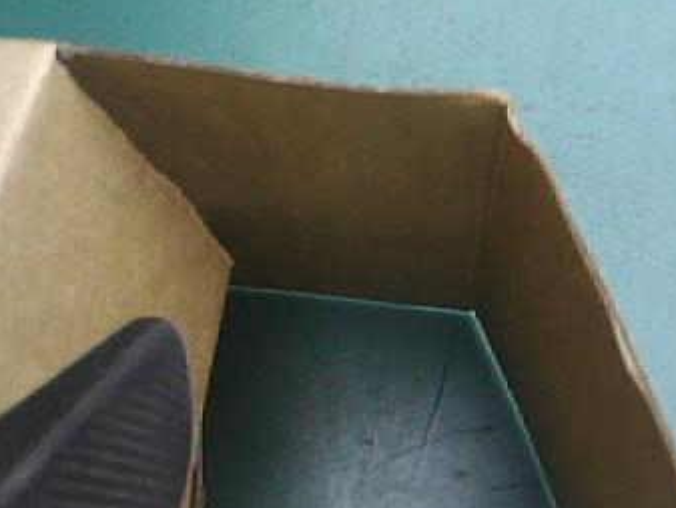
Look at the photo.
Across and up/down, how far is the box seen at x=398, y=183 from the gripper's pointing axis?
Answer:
0.024 meters to the left; 0.046 meters down.
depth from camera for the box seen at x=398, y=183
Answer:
0.292 meters.
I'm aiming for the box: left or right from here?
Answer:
Left.
